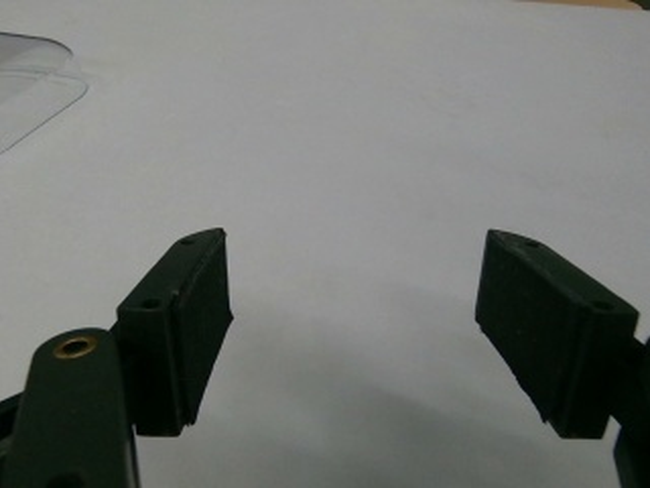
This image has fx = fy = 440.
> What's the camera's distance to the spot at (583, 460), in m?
0.117 meters
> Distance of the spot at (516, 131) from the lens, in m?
0.217 meters
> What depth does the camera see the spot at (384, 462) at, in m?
0.116 meters
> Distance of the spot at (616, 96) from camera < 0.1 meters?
No
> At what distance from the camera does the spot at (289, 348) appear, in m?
0.139 meters
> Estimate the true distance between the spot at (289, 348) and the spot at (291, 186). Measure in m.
0.078 meters
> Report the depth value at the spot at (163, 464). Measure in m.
0.116 meters
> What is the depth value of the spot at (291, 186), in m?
0.191 meters
